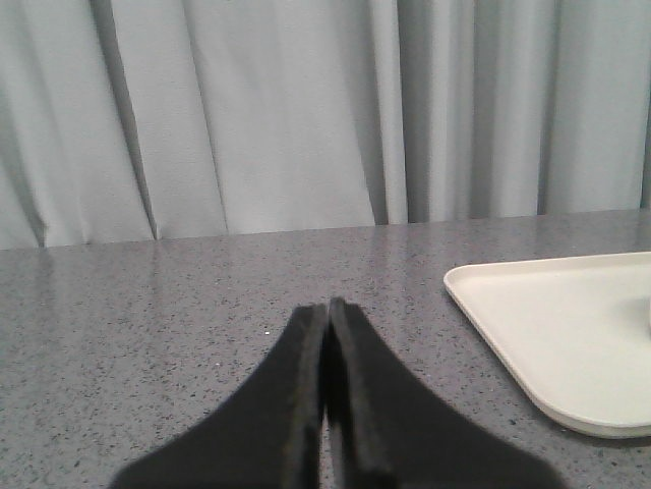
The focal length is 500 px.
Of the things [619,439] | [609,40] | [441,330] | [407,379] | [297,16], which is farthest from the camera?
[609,40]

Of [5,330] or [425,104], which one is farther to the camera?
[425,104]

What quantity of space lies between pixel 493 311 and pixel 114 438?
0.896 feet

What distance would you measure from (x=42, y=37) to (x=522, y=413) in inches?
23.20

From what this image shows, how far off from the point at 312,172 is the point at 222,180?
0.12m

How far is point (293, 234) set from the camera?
61.9 cm

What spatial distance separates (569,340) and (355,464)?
315 millimetres

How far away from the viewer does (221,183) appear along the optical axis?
63.3 centimetres

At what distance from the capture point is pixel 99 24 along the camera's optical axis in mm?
567

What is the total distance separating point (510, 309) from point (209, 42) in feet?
1.47

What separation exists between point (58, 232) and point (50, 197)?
1.80 inches

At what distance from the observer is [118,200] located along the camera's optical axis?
0.61 metres

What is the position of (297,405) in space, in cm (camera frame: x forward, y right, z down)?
(7.3, -0.4, 2.7)

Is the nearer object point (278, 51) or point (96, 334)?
point (96, 334)

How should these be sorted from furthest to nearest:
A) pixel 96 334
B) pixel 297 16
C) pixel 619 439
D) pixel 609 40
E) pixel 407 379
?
pixel 609 40 → pixel 297 16 → pixel 96 334 → pixel 619 439 → pixel 407 379

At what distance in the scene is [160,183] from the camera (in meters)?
0.61

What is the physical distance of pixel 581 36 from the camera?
2.046ft

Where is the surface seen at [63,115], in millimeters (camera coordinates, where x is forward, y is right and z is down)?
(577, -301, -122)

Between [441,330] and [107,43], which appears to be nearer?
[441,330]

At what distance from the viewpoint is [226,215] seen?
0.64 meters

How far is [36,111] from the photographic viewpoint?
58.5 cm

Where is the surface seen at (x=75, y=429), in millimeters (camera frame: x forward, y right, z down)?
(279, -139, 115)

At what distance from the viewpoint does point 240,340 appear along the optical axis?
36.7 centimetres
